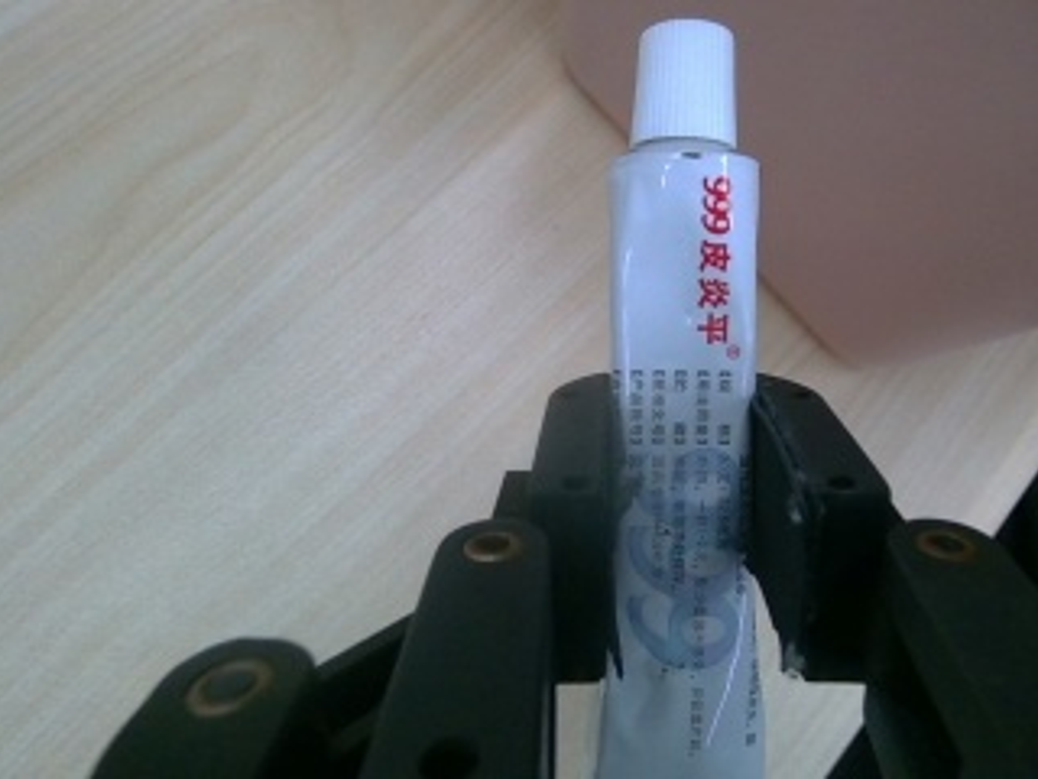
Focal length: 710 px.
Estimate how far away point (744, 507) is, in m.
0.097
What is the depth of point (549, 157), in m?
0.206
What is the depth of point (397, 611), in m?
0.180
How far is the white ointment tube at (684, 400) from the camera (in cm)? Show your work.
True span ≈ 1.8 cm
Edges: (617, 400), (750, 400)
Apparent span = 750 - 617 = 133 px
Depth = focal length × true span / apparent span = 710 × 1.8 / 133 = 9.6 cm
